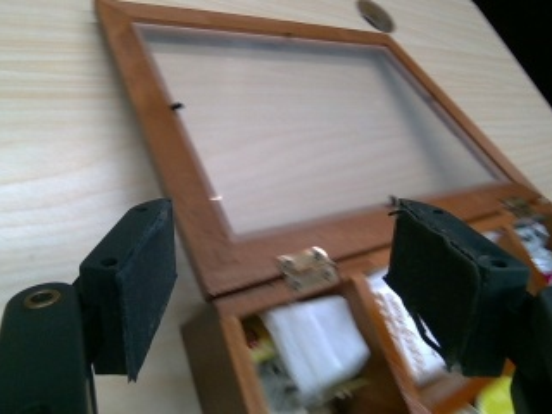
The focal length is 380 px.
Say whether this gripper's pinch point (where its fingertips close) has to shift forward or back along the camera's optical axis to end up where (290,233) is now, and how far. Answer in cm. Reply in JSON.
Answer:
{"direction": "forward", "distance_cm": 4.7}

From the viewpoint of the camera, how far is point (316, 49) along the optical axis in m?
0.317

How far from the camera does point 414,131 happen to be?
0.330 metres

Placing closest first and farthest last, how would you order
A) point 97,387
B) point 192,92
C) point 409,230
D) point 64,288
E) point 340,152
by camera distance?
point 64,288 → point 409,230 → point 97,387 → point 192,92 → point 340,152

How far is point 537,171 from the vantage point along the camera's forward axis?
0.403 meters

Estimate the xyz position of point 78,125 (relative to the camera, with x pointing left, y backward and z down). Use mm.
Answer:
(102, -188, -43)

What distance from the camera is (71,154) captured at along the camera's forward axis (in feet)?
0.587

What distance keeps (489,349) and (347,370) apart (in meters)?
0.082

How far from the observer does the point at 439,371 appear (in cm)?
17.9

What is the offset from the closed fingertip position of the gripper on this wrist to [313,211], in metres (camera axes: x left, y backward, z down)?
(-0.020, -0.121, -0.005)

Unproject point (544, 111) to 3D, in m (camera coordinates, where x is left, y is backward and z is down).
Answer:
(-0.335, -0.486, -0.120)

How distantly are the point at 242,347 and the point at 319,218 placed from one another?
0.402 ft

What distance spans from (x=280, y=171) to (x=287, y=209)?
0.027 m

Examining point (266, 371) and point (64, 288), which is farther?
point (266, 371)

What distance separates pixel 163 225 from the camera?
0.085 metres

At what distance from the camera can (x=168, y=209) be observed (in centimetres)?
9.0

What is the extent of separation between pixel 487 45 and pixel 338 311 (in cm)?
49.6

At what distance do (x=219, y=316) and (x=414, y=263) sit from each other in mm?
68

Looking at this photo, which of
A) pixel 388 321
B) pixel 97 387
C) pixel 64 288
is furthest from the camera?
pixel 388 321

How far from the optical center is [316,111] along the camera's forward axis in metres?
0.281

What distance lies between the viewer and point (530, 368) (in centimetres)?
6.5

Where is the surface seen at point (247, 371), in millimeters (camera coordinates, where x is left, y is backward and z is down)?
(9, -123, 54)

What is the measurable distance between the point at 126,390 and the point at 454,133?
0.285 m

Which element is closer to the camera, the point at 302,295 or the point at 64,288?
the point at 64,288

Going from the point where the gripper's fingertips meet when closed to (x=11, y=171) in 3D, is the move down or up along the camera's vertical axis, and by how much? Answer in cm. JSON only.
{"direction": "up", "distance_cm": 2.4}

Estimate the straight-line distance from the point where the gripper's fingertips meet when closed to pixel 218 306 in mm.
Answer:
38

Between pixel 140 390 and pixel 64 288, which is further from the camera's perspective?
pixel 140 390
